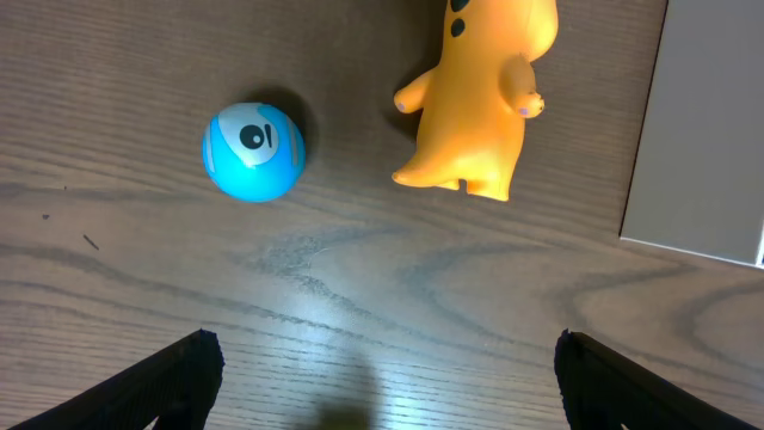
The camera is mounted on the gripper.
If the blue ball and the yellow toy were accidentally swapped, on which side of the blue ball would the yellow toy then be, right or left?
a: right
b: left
b
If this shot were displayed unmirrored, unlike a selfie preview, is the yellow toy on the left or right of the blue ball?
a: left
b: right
b
